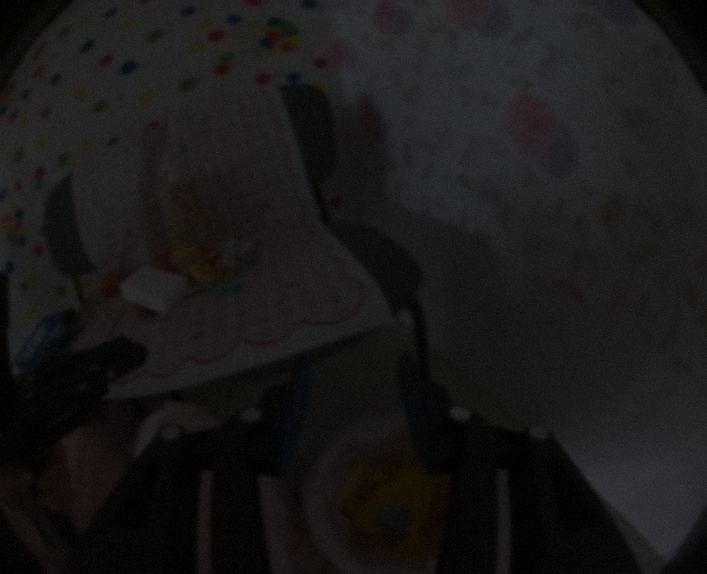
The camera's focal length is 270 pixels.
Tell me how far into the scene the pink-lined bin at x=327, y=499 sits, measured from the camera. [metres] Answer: 0.306m.
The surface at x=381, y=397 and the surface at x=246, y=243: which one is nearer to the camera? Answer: The surface at x=246, y=243.
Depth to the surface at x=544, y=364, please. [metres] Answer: 0.464m.
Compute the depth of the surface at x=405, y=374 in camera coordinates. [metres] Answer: 0.102m.
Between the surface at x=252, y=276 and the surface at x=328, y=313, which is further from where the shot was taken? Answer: The surface at x=252, y=276.
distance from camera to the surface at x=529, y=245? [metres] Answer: 0.419m.
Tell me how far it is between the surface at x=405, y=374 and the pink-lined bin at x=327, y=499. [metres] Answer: 0.330m.
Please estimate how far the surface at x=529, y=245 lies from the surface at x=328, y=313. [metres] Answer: 0.386m.
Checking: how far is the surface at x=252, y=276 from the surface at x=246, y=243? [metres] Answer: 0.107m.
